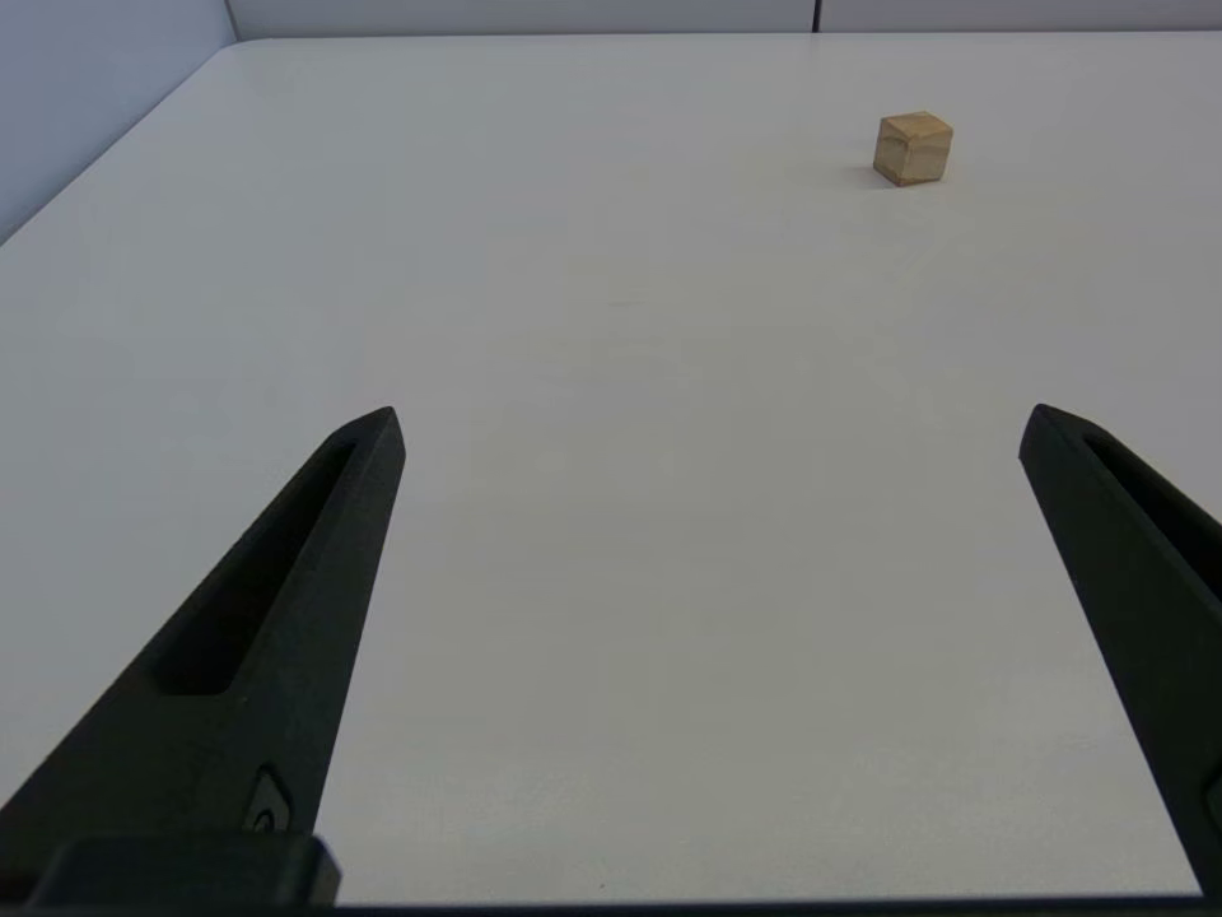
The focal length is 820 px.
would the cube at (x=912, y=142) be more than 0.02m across yes
